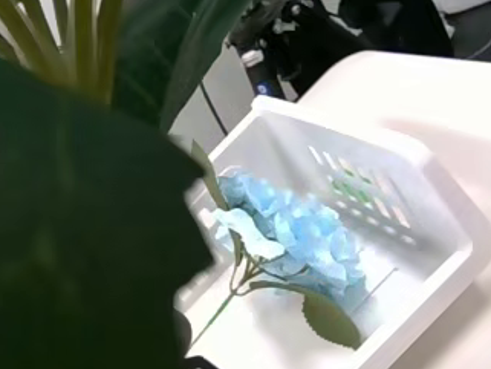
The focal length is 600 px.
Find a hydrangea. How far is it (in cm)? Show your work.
Position in the image: (292, 238)
Edges: (217, 210), (358, 259)
Size in the image = √((358 − 217)² + (259 − 210)²) = 149 px
Physical size ≈ 12.0 cm
Distance = focal length × physical size / size in the image = 600 × 12.0 / 149 = 48.3 cm
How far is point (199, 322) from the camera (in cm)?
63.6
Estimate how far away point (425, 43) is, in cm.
88.0
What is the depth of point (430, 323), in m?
0.43
